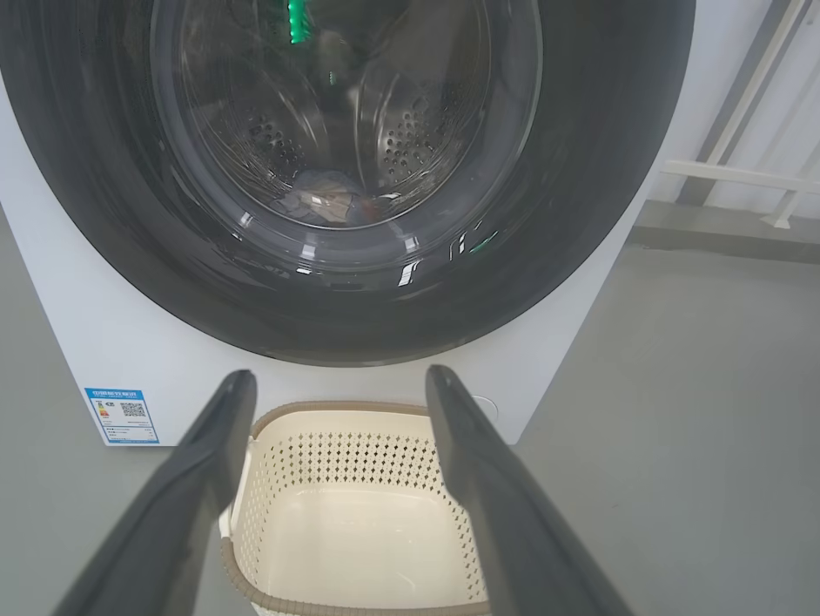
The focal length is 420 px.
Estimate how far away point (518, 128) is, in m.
0.325
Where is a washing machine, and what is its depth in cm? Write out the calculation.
Location: (390, 245)
Edges: (9, 223), (632, 223)
Size in the image = 632 − 9 = 623 px
True size ≈ 57.0 cm
Depth = focal length × true size / size in the image = 420 × 57.0 / 623 = 38.4 cm
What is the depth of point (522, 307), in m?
0.390
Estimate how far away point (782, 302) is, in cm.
101.5
